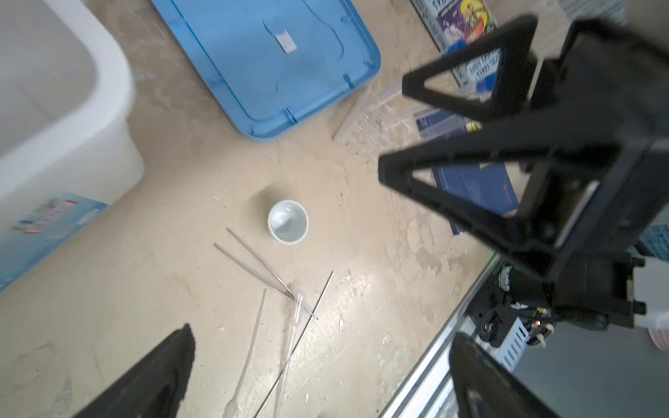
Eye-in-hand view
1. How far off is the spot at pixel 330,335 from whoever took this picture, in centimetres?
Roughly 33.0 cm.
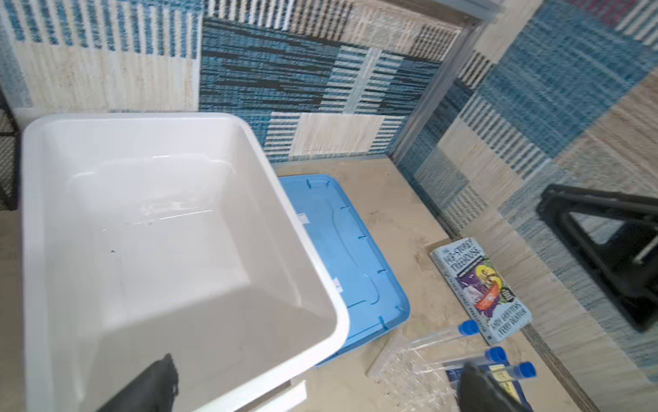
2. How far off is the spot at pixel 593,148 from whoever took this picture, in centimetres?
Roughly 53.5 cm.
